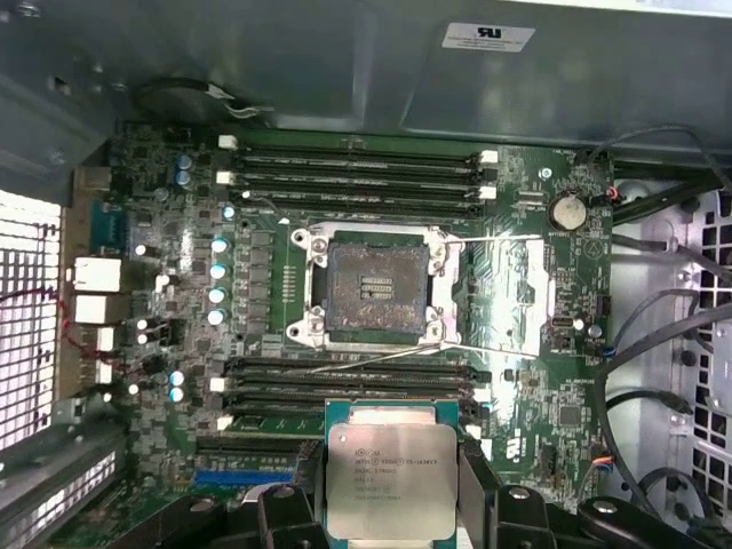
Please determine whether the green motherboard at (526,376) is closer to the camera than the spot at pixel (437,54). No
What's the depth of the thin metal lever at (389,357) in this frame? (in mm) 269 mm
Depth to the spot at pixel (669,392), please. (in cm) 29.0 cm
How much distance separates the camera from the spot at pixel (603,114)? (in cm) 22.6 cm
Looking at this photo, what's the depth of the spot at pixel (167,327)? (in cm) 25.9 cm
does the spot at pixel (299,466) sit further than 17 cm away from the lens No
